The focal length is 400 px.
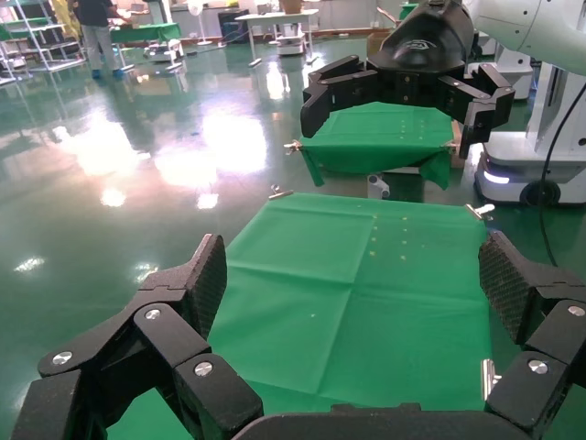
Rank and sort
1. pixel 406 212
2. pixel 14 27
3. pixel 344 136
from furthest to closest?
pixel 14 27 > pixel 344 136 > pixel 406 212

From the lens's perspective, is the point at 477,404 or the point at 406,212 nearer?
the point at 477,404

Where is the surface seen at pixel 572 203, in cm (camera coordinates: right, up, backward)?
(155.9, 9.5, -208.4)

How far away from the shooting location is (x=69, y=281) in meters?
2.047

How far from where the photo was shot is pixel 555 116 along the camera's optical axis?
1824mm

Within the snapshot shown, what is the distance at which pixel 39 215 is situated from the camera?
103.60 inches

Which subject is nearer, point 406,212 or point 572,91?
point 406,212

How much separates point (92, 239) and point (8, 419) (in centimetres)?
110.7

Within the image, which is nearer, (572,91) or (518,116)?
(572,91)

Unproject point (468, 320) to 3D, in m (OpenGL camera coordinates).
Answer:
(0.327, -0.187, -0.713)

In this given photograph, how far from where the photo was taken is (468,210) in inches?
40.40

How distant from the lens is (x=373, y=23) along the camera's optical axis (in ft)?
22.378

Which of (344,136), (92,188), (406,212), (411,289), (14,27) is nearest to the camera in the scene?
(411,289)

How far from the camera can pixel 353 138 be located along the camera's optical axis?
1.513 m

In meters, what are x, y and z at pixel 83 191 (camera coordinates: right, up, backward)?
(-1.447, 0.200, -2.894)

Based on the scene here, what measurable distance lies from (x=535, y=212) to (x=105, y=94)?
480.6 cm

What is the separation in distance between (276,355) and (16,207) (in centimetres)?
272.6

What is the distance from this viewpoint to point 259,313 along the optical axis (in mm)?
776

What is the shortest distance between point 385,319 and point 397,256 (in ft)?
0.646

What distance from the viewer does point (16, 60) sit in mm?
6408

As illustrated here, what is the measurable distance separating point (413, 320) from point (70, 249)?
2.135 m

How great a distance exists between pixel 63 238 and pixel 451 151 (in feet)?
7.089

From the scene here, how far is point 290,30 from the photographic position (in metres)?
6.675
